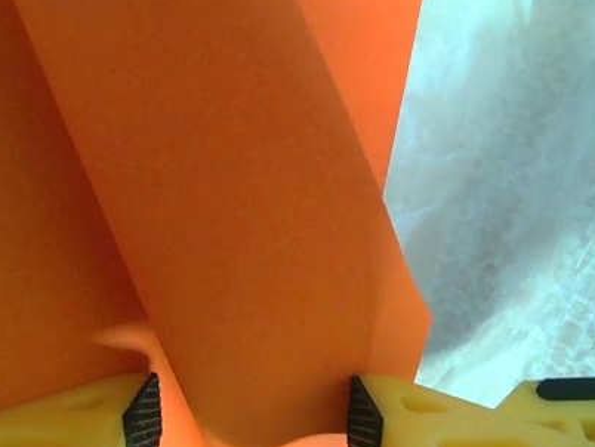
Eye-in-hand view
- What's the range from the camera to the orange paper at (230,200)?
- 7.5 centimeters
- how far between the orange paper at (230,200) and the spot at pixel (207,296)
- 1.4 centimeters
- Camera distance of the spot at pixel (551,244)?
- 23.2 centimeters
- Does the gap between the lens and the spot at pixel (28,407) exceed 20 centimeters? Reply YES or NO.
- NO
- how far is it the spot at pixel (378,317) to the spot at pixel (444,276)
- 7.7 centimeters
